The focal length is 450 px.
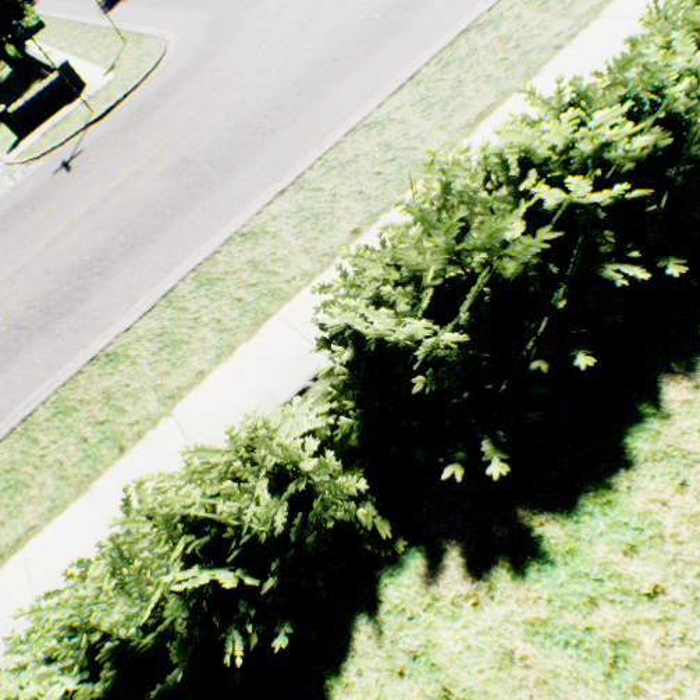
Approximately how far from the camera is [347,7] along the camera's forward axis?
32.9 feet

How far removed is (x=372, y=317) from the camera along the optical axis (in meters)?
3.37

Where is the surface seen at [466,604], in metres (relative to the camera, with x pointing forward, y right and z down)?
(3.48, 0.85, 1.89)

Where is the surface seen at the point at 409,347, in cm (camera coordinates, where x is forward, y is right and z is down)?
(354, 45, -3)

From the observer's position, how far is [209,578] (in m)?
3.24

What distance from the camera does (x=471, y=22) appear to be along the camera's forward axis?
25.0 feet

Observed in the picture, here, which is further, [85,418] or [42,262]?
[42,262]

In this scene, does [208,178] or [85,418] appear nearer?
[85,418]

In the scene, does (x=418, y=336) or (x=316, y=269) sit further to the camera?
(x=316, y=269)

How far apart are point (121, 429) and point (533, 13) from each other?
8710 mm

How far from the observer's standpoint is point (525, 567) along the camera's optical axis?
3.50 metres

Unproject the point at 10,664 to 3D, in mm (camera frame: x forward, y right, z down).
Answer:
(3330, -2646, 2438)

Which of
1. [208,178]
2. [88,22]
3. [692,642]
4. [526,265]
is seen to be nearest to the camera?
[692,642]

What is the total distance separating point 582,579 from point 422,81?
23.3 feet

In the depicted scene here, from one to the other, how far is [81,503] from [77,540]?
0.42 metres

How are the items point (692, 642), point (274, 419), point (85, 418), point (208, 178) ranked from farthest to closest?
point (208, 178) → point (85, 418) → point (274, 419) → point (692, 642)

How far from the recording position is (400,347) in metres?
3.53

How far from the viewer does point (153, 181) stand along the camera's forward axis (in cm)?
883

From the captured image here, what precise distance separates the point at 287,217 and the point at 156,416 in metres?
3.36

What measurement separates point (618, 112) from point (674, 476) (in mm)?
2837

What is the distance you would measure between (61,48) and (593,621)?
26.5 meters

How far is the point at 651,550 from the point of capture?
10.9 feet

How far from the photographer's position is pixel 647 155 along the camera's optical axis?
3954 millimetres
